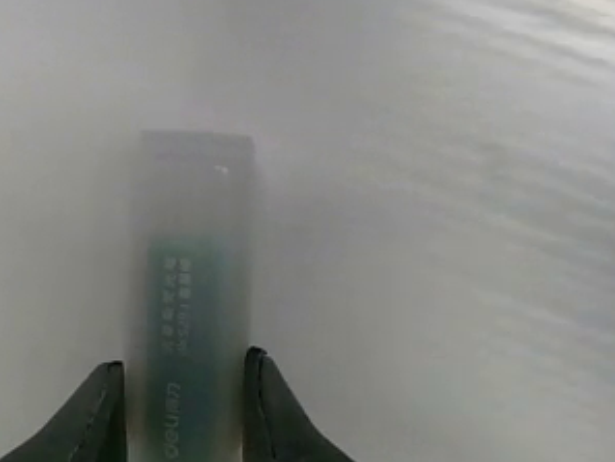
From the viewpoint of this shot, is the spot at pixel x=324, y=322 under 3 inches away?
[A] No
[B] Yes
[A] No
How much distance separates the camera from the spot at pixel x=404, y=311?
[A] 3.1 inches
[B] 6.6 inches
[B] 6.6 inches
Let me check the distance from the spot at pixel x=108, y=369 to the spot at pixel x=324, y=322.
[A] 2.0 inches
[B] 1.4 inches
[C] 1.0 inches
[A] 2.0 inches
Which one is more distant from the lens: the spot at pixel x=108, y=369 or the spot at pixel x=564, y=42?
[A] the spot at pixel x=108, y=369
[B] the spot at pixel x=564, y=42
[B] the spot at pixel x=564, y=42
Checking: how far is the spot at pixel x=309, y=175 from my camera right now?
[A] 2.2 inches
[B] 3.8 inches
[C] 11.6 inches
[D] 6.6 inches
[D] 6.6 inches
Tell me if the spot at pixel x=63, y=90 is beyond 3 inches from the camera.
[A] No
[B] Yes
[B] Yes
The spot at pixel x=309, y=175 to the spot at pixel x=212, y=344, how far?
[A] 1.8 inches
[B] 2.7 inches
[A] 1.8 inches
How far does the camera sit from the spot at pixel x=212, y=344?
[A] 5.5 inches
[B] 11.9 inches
[A] 5.5 inches
